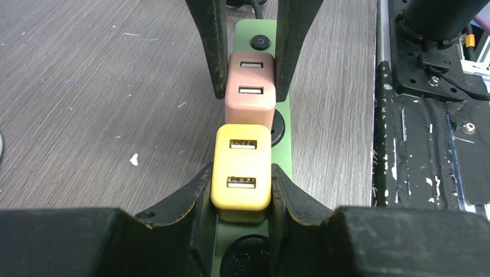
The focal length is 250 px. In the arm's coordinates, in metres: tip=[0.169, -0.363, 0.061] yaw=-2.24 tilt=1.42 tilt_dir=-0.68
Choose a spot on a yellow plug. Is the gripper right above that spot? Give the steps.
Yellow plug: at (240, 183)
Spot straight below the gripper: (240, 170)
Offset right in the picture ≈ -0.001 m
Offset up in the picture ≈ -0.023 m
Picture right, in the arm's axes = (cos(yaw), sin(yaw)) = (cos(-2.24), sin(-2.24)) = (-0.620, -0.784)
Picture up, in the arm's axes = (-sin(yaw), cos(yaw)) = (0.784, -0.620)
Move = offset right × picture right + offset up × picture up = -0.001 × (-0.620, -0.784) + (-0.023) × (0.784, -0.620) = (-0.017, 0.015) m
New position = tip + move = (0.169, -0.363) + (-0.017, 0.015) = (0.152, -0.348) m
Distance to move = √((-0.017)² + 0.015²) = 0.023 m
Lined up (within 0.02 m)? 0.023 ≥ 0.02, so no
